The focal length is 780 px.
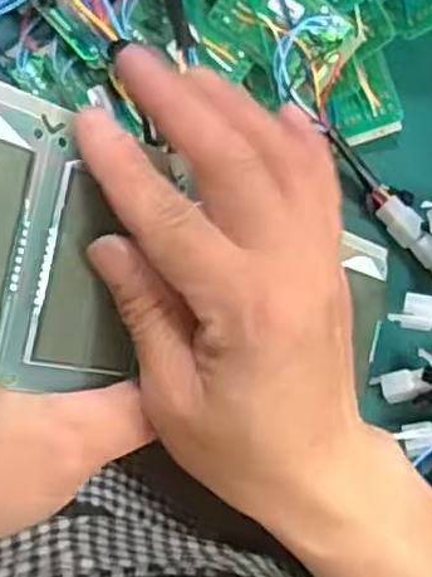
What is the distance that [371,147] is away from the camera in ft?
1.646

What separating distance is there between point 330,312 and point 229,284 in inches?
1.32

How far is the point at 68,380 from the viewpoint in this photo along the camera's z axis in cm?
23.3

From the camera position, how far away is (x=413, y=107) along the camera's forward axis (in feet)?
1.697

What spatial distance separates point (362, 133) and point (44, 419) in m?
0.338

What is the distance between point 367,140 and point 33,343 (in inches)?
13.00

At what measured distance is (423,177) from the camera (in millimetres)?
522

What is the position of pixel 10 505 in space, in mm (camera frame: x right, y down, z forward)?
(-60, 63, 221)

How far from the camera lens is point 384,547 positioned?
23.5 cm

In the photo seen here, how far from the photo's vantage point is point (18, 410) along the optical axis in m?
0.219

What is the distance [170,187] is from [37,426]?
0.077 meters

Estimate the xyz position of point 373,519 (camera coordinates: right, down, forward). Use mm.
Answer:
(49, 71, 234)

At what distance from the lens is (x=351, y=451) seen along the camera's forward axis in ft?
0.767

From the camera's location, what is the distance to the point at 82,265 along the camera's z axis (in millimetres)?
227

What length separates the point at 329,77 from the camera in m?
0.470

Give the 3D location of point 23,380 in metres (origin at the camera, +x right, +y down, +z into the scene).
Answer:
(-0.055, 0.027, 0.222)

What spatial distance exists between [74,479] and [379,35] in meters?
0.359

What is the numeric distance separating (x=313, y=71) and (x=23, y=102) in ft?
0.940
